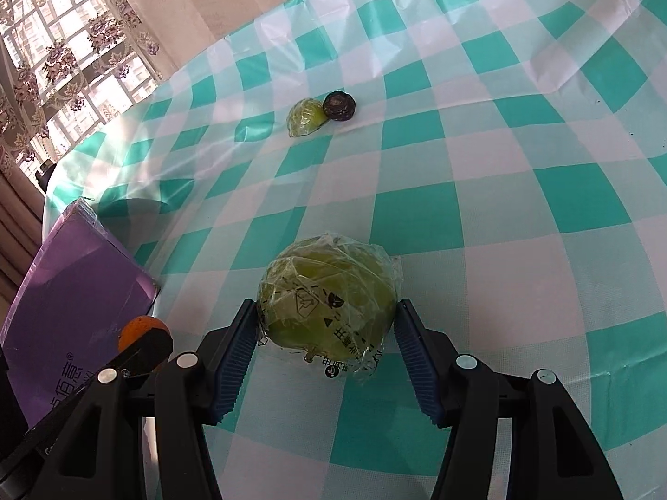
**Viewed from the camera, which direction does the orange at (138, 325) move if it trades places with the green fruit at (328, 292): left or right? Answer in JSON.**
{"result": "right"}

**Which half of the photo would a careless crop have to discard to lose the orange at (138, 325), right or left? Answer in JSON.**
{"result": "left"}

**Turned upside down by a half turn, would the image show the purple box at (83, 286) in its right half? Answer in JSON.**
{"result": "yes"}

